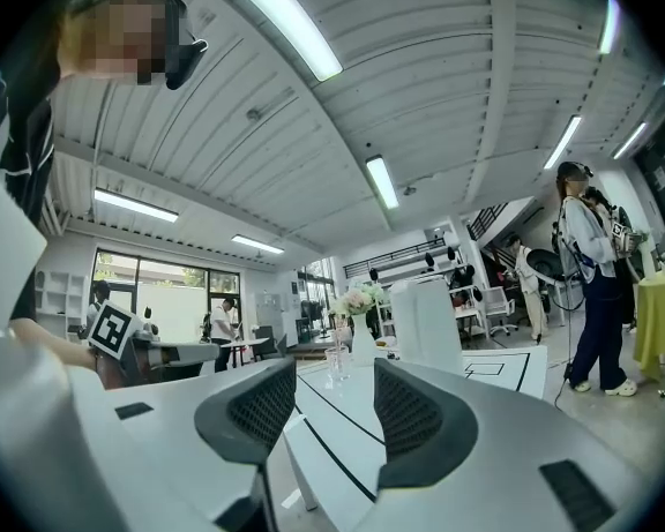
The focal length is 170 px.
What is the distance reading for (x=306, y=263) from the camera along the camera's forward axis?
4.685 metres

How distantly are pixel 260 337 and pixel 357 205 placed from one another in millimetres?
3444

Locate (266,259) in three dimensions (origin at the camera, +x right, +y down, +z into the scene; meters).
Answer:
(-1.853, -0.201, 4.684)

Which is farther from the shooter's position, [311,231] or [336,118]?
[311,231]

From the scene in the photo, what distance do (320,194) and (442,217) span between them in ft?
9.107

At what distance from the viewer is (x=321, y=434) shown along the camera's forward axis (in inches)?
9.49

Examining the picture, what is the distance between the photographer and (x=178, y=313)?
3043 millimetres

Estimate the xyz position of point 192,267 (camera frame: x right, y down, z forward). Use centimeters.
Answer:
(-345.0, -0.3, 360.6)

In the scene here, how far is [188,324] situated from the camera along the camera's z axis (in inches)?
124.64

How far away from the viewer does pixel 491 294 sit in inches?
94.37

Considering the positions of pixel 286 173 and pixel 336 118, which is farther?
pixel 286 173

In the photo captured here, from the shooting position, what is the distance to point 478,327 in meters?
2.730

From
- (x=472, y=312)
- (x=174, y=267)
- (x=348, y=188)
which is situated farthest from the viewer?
(x=174, y=267)

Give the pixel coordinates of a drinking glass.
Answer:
(334, 362)

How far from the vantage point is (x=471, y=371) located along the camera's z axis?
33.3cm

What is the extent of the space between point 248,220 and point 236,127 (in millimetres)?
1617

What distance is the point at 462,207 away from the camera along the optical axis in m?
3.232

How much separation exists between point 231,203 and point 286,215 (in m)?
0.991
